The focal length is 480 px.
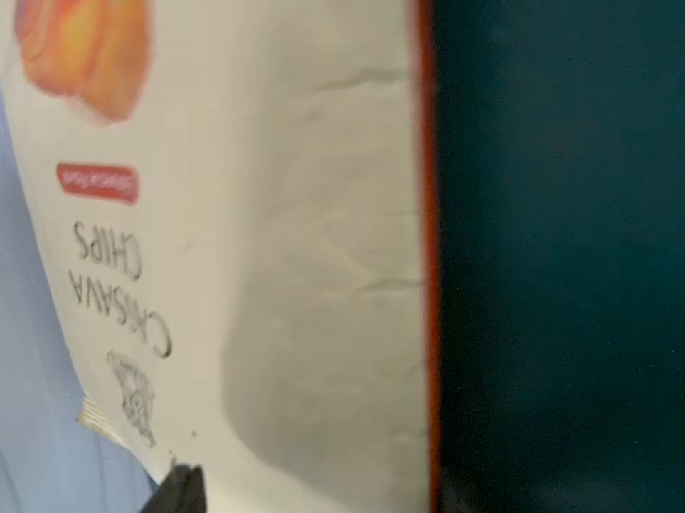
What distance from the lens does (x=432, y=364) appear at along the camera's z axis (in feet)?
0.275

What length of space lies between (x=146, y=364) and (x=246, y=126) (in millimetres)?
88

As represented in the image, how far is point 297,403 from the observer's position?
0.101m

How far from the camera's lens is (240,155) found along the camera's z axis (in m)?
0.085

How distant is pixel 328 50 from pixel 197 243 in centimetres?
5.1

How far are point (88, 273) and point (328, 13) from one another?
0.116 meters

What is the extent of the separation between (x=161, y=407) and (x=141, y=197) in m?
0.065

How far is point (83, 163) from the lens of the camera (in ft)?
0.400

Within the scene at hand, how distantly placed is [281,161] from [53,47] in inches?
2.99

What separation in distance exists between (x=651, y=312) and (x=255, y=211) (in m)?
0.063

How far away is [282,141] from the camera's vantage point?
8.0 cm

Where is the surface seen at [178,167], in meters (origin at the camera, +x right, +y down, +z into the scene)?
(-0.035, -0.018, 0.097)

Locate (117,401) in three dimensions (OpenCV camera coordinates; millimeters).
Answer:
(-82, 49, 172)

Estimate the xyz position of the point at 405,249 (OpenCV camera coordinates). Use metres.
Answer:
(0.010, -0.001, 0.078)

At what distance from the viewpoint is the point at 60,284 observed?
0.175m

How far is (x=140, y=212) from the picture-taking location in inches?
4.46

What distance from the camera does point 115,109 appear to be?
10.4 centimetres

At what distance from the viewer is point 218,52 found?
7.9 centimetres
